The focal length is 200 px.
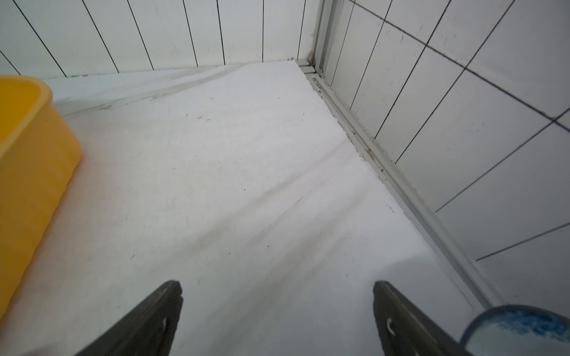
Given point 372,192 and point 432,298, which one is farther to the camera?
point 372,192

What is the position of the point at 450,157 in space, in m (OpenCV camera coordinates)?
(0.215, -0.023, 0.248)

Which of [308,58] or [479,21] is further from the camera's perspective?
[308,58]

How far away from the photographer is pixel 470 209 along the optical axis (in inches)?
8.36

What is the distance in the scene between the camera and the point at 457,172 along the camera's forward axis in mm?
240

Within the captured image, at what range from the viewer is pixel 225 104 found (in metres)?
0.291

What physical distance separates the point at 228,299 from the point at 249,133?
176 millimetres

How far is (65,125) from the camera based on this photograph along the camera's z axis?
0.200m

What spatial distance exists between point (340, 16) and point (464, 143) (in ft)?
0.992

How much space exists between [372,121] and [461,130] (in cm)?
12.6

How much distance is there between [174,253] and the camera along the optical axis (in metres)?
0.161

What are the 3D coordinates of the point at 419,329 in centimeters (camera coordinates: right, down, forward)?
(4.7, 4.7, 6.6)

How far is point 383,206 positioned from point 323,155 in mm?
83

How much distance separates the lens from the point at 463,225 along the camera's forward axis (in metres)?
0.205

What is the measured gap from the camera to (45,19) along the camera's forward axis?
28.5cm

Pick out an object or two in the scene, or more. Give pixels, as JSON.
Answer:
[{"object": "storage box", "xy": [31, 160]}]

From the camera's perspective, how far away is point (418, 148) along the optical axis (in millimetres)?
278

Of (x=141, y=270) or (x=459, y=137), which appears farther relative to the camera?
(x=459, y=137)
